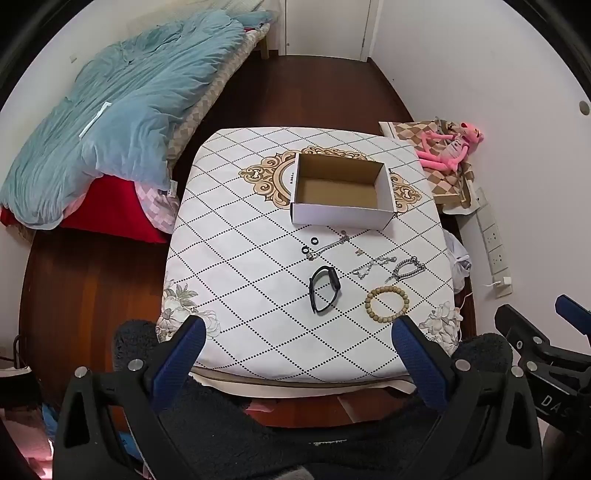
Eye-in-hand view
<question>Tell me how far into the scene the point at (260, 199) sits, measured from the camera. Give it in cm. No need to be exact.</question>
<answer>44 cm</answer>
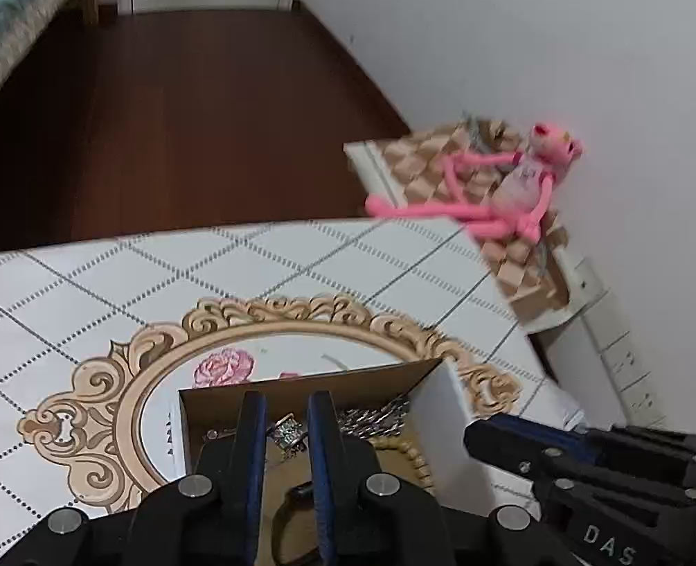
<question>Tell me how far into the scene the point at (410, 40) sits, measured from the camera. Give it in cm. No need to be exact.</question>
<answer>116 cm</answer>
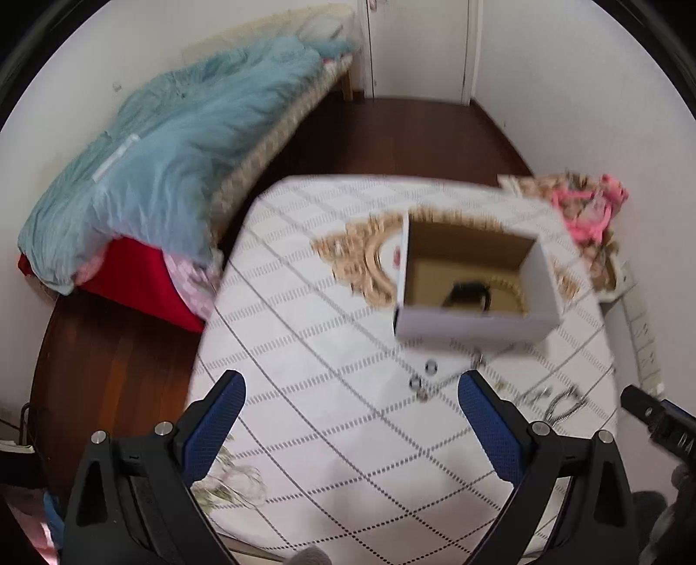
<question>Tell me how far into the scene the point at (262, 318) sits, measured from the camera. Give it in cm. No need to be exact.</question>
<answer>31 cm</answer>
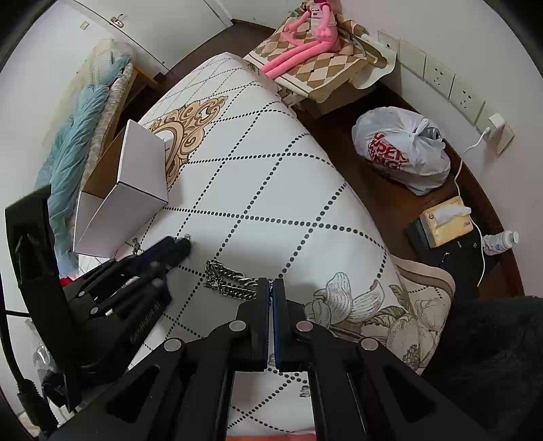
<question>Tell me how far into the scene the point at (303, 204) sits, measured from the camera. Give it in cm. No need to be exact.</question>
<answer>15 cm</answer>
